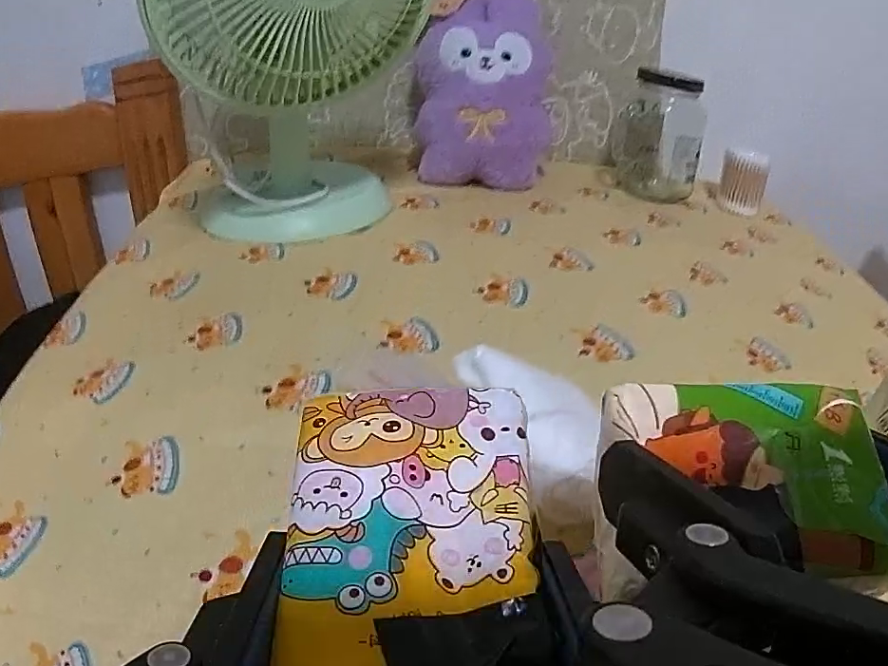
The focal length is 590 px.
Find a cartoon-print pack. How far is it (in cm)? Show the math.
Pixel: (412, 489)
Edges: (287, 546), (531, 555)
Span in the image = sqrt((531 - 287)^2 + (555 - 546)^2) = 244 px
Real span: about 4.5 cm
Distance from the camera = focal length * real span / span in the image = 590 * 4.5 / 244 = 10.9 cm
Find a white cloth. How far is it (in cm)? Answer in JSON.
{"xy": [559, 412], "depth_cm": 21.5}
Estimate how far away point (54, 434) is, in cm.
26.8
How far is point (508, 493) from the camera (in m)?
0.112
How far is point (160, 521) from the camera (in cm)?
23.1
